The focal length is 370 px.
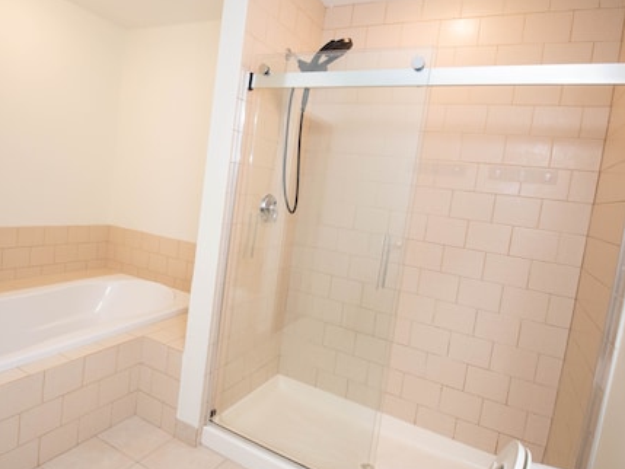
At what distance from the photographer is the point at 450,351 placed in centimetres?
221

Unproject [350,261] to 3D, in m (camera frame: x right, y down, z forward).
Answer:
(0.17, 0.13, 1.99)

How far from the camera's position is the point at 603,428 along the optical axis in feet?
4.43

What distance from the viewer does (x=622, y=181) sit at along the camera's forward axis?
1526mm

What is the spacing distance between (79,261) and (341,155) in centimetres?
223

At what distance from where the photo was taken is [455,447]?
7.26 ft

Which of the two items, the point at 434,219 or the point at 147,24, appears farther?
the point at 147,24

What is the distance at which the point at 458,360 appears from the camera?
7.22ft

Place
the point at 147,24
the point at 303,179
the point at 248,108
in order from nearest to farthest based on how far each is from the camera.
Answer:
the point at 248,108
the point at 303,179
the point at 147,24

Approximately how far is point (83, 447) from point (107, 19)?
285cm

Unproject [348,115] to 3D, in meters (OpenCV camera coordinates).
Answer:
(0.17, -0.61, 1.92)

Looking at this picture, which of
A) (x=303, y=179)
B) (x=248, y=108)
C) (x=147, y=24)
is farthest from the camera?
(x=147, y=24)

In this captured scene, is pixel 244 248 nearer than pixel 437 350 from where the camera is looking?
Yes

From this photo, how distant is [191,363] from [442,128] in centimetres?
183

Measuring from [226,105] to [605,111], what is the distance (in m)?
1.75

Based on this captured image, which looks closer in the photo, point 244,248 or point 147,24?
point 244,248

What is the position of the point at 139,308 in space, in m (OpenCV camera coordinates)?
(-1.31, 0.55, 2.63)

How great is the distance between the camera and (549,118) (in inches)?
78.1

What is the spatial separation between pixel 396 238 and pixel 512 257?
69 centimetres

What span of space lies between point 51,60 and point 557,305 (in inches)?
132

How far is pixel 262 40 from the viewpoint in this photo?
5.73ft

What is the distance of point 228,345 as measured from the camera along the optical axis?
1.92 meters

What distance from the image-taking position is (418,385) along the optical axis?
89.8 inches
